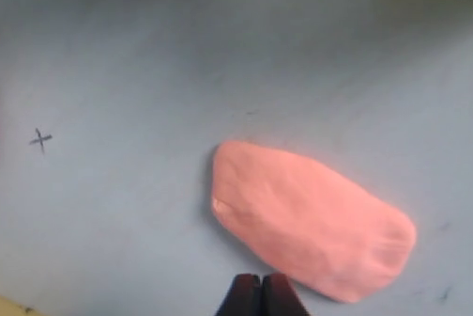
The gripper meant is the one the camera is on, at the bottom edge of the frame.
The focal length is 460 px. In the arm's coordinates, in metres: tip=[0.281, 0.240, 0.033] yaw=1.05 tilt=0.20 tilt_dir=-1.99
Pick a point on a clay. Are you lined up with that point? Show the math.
Clay: pixel (309, 221)
Where the gripper would land: (282, 239)
Offset right in the picture ≈ 0.009 m
Offset up in the picture ≈ 0.007 m
Picture right, in the arm's axes = (cos(yaw), sin(yaw)) = (cos(1.05), sin(1.05)) = (0.498, 0.867)
Picture up, in the arm's axes = (-sin(yaw), cos(yaw)) = (-0.867, 0.498)
Move = offset right * picture right + offset up * picture up = 0.009 * (0.498, 0.867) + 0.007 * (-0.867, 0.498) = (-0.002, 0.011) m
New position = tip + move = (0.281, 0.240) + (-0.002, 0.011) = (0.279, 0.251) m
Length of the move = sqrt((-0.002)^2 + 0.011^2) = 0.011 m
Lined up (within 0.02 m)? 0.011 < 0.02, so yes
